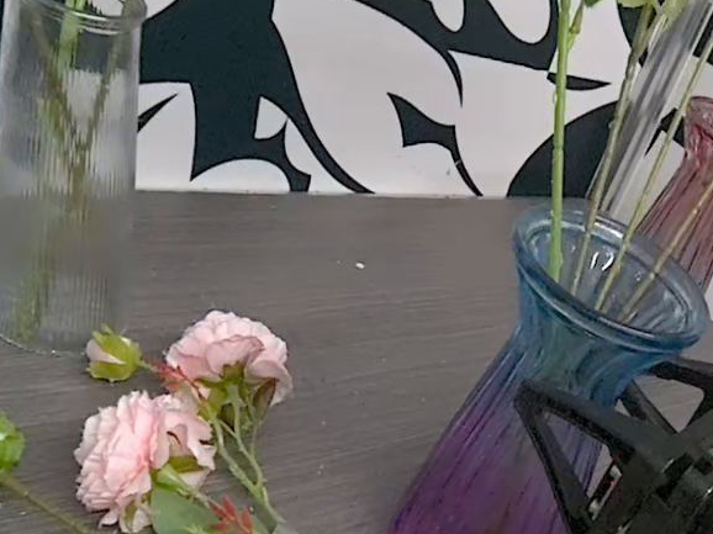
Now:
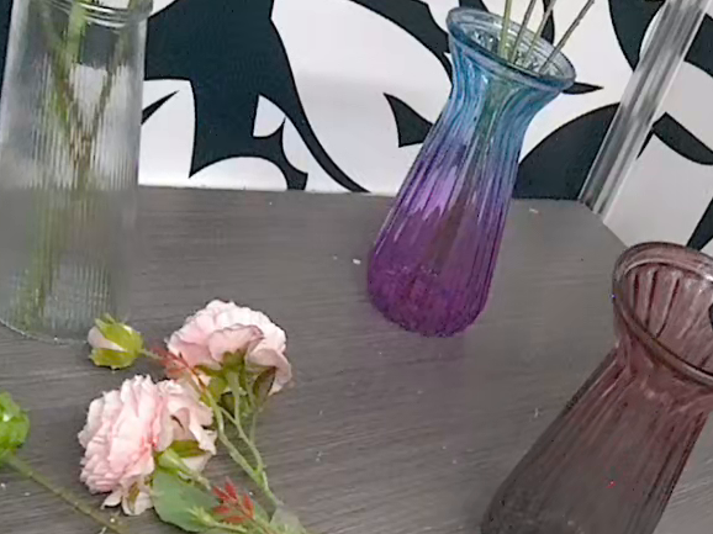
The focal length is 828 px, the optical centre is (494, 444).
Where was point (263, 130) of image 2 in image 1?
[265, 131]
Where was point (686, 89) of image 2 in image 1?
[697, 85]
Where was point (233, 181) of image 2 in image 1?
[235, 185]
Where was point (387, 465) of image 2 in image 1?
[391, 477]
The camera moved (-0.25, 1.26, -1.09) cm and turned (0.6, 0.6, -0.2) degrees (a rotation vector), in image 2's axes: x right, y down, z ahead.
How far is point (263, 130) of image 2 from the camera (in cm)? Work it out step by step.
In image 1: (265, 131)
Lens distortion: small, but non-square pixels can throw off triangulation
Depth by eye ≈ 77.7 cm
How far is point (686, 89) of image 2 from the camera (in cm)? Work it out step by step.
In image 1: (697, 85)
Lens distortion: small, but non-square pixels can throw off triangulation
Depth by eye ≈ 99.3 cm
